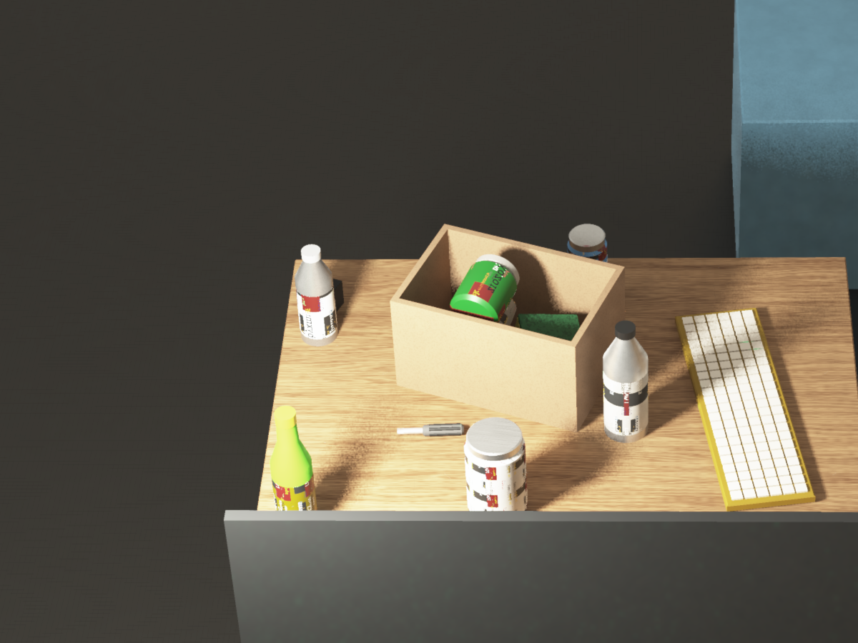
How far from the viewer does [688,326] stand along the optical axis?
4235mm

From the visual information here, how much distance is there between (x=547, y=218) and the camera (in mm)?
5669

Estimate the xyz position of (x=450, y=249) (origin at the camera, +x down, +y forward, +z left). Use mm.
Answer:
(-112, 4232, -33)

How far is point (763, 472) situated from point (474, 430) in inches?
17.29

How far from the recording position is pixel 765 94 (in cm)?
525.0

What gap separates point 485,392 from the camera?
13.503 feet

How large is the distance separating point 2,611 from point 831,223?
1.77 meters

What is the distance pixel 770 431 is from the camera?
4.04m

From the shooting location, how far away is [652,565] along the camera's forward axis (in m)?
3.75

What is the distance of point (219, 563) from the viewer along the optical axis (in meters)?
4.94

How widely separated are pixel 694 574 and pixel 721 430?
13.86 inches

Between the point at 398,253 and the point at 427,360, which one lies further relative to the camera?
the point at 398,253

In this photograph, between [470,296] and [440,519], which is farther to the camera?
[470,296]

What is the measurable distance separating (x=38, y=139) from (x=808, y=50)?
5.680 ft

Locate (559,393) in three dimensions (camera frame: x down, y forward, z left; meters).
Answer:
(0.107, 4.049, -0.195)

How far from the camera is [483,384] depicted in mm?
4107

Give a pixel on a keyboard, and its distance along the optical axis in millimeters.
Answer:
(743, 410), 4079 millimeters

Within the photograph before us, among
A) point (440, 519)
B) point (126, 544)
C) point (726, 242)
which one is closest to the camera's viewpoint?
point (440, 519)
